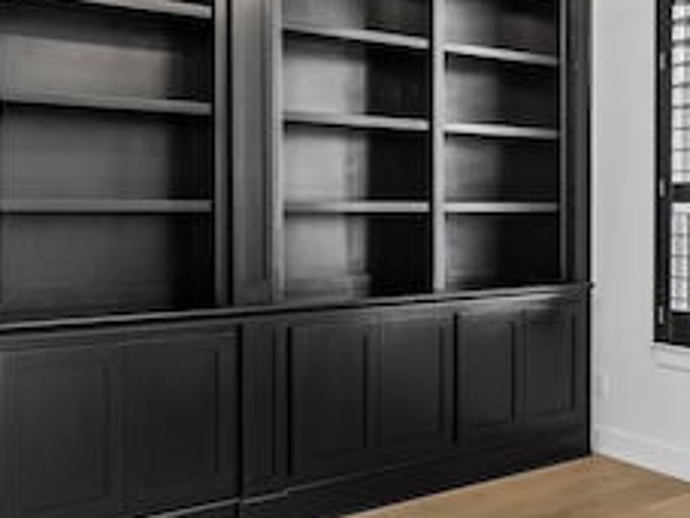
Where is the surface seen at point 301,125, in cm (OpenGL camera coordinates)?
(-20, 61, -386)

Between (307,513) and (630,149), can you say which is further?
(630,149)

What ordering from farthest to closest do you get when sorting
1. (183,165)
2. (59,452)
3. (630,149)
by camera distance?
(630,149)
(183,165)
(59,452)

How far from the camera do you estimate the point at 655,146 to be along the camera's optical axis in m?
4.04

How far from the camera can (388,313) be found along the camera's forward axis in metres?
3.67

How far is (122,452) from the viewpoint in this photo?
308cm

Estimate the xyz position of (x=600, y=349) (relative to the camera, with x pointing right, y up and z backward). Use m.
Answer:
(1.32, -0.46, -4.38)

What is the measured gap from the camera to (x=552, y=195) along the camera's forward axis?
4.34 metres

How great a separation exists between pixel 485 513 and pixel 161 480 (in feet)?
4.44

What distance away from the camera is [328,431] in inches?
139

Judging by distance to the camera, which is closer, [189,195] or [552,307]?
[189,195]

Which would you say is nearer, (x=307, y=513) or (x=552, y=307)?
(x=307, y=513)

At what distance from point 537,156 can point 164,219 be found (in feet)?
6.47

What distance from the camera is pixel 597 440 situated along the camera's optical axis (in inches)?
173

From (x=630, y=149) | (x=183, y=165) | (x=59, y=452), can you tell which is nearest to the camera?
(x=59, y=452)

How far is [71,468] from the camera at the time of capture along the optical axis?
2980 millimetres

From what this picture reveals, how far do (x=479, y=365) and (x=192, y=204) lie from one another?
1564mm

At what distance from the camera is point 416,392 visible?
377 cm

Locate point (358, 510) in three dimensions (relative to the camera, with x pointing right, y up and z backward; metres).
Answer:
(0.06, -1.05, -3.61)

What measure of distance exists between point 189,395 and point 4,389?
25.8 inches

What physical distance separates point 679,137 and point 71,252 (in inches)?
109

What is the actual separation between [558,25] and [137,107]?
2.26m

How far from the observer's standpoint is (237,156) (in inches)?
130
